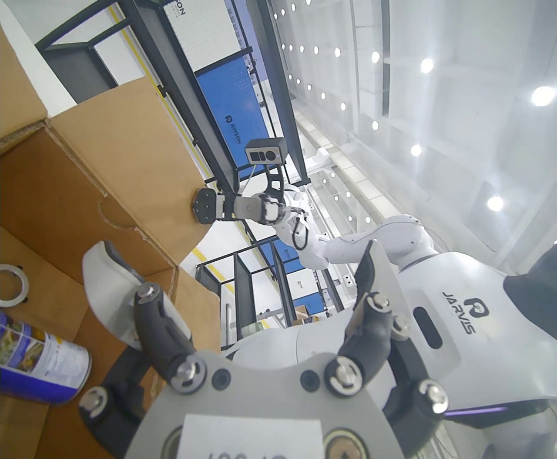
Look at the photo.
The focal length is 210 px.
1. Estimate the camera's range to pixel (x=230, y=128). Answer in a sentence.
Relative to the camera, pixel (x=230, y=128) sits at a depth of 2.733m.
2. How far is pixel (x=114, y=373) from where the picture was taken? Answer in a sentence.
Looking through the camera, pixel (x=114, y=373) is about 0.077m away.
3. Nearer to camera: pixel (x=269, y=131), or pixel (x=81, y=297)? Answer in a sentence.
Measured from the camera, the closer of pixel (x=269, y=131) and pixel (x=81, y=297) is pixel (x=81, y=297).
4. does the camera sit more than 0.1m from pixel (x=43, y=300)
yes
5. Could you tell me how far apart pixel (x=43, y=300) and pixel (x=145, y=158) really are? Answer in a sentence.
In the real scene, pixel (x=43, y=300) and pixel (x=145, y=158) are separated by 0.231m, point to point.
6. closest to cam between pixel (x=145, y=158) and pixel (x=342, y=114)? Answer in a sentence.
The nearer to the camera, of pixel (x=145, y=158) and pixel (x=342, y=114), is pixel (x=145, y=158).
7. Work out how far pixel (x=114, y=373) is from pixel (x=230, y=128). Answer in a sentence.
From pixel (x=114, y=373) to pixel (x=230, y=128) it is 3.048m.
8. Any idea how far pixel (x=342, y=114) is from pixel (x=269, y=131)? Answer in a sentence.
Between pixel (x=342, y=114) and pixel (x=269, y=131), the distance is 4.178m.
